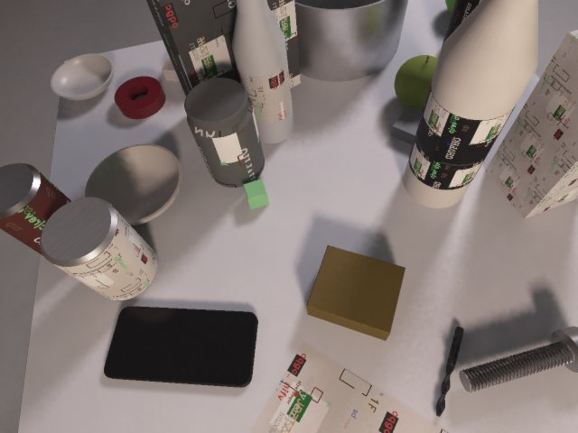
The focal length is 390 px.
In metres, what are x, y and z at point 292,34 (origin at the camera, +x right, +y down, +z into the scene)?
(0.004, -0.242, 0.514)

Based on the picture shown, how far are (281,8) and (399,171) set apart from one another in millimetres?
250

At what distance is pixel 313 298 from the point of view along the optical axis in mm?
390

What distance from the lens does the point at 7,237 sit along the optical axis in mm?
1579

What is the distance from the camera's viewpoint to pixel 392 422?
359 mm

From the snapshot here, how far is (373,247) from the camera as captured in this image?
44.7 cm

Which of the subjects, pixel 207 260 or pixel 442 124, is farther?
pixel 207 260

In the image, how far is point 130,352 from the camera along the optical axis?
0.403 meters

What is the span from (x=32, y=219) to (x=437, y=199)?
1.421 feet

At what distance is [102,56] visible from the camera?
0.624 m

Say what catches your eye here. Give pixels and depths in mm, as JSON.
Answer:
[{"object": "bowl", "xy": [83, 77], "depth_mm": 634}, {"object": "bolt", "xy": [526, 362], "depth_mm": 350}, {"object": "block", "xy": [405, 127], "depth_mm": 507}]

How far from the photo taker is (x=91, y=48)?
215.6 centimetres

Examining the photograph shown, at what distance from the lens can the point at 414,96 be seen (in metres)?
0.505

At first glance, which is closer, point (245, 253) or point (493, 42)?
point (493, 42)

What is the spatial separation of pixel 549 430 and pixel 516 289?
5.18 inches

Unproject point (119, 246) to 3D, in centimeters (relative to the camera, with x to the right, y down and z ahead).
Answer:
(-16.3, 2.9, 37.1)

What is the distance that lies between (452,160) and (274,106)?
8.63 inches

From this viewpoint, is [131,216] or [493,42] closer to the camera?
[493,42]
